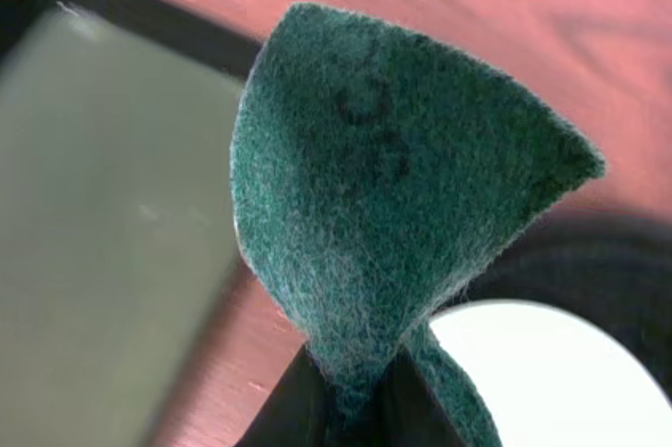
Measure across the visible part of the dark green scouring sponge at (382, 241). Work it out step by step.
True size ≈ 5.4 cm
Endpoints: (331, 382), (453, 50)
Size in the image = √((453 - 331)² + (382 - 50)²) = 354 px
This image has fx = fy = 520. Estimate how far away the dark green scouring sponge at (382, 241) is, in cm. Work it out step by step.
Distance = focal length · true size / size in the image = 520 · 5.4 / 354 = 7.9 cm
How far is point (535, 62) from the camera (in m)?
0.351
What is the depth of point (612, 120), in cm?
34.3
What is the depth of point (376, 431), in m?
0.077
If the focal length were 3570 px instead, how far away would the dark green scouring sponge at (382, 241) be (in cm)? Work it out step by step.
Distance = focal length · true size / size in the image = 3570 · 5.4 / 354 = 54.5 cm
